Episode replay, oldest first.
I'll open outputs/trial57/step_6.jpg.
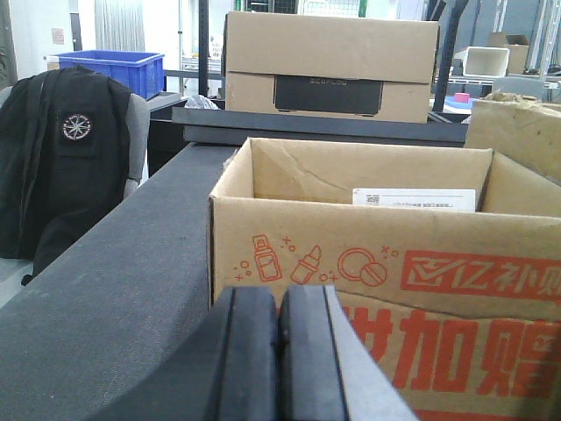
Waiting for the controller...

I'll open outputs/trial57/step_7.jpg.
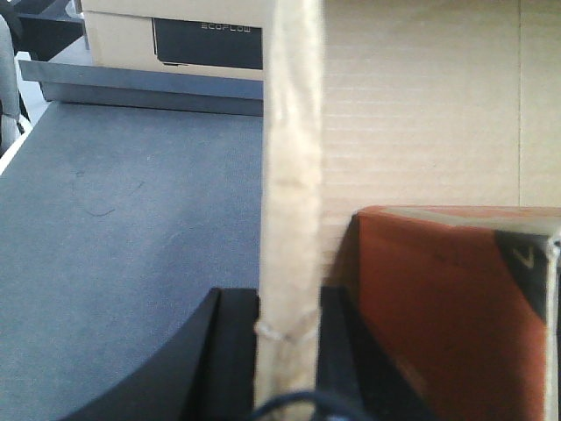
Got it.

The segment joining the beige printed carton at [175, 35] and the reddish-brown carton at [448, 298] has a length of 0.737 m.
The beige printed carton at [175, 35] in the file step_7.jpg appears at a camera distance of 0.767 m.
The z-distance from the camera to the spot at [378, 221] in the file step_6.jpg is 0.222 m.
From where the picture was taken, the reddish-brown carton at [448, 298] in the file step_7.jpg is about 0.135 m away.
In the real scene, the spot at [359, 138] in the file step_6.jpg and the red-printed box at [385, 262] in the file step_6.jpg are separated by 0.784 m, point to point.
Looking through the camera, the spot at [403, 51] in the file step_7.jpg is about 0.253 m away.
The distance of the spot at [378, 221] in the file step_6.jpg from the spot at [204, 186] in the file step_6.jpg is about 0.560 m.
